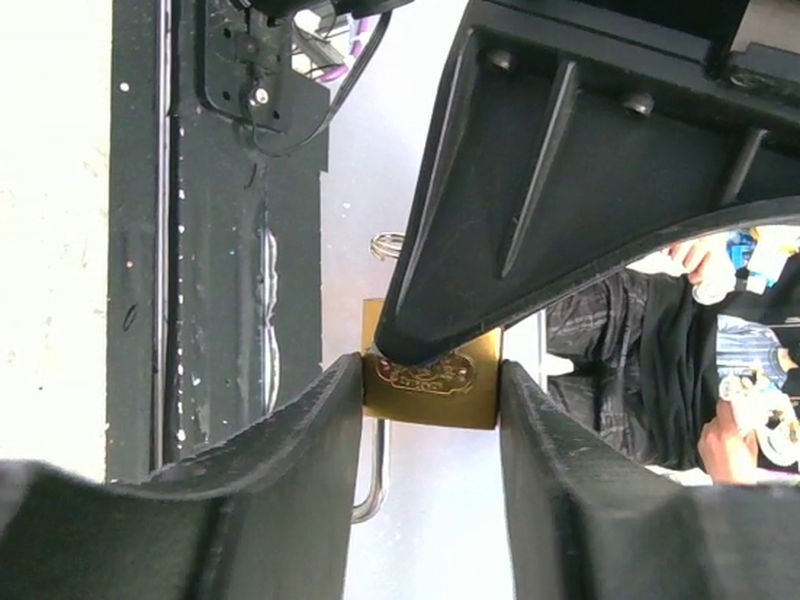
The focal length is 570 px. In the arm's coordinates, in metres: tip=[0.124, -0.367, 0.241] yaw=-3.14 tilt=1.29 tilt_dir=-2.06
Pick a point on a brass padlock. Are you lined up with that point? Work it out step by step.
Brass padlock: pixel (429, 374)
Where the gripper would land if lowered straight down: (38, 369)
Error right in the picture ≈ -0.011 m, after correcting for the viewing angle (in raw pixels, the point is right of the landing spot)
Error up in the picture ≈ -0.001 m
Picture right, in the arm's axes = (cos(yaw), sin(yaw)) = (cos(-3.14), sin(-3.14)) = (-1.000, -0.002)
Picture up, in the arm's axes = (-sin(yaw), cos(yaw)) = (0.002, -1.000)
Move = error right × picture right + error up × picture up = -0.011 × (-1.000, -0.002) + (-0.001) × (0.002, -1.000) = (0.011, 0.001) m
Target = tip + move = (0.124, -0.367) + (0.011, 0.001) = (0.135, -0.366) m
Length of the move = √(0.011² + 0.001²) = 0.011 m
Lined up (within 0.02 m)? 0.011 < 0.02, so yes
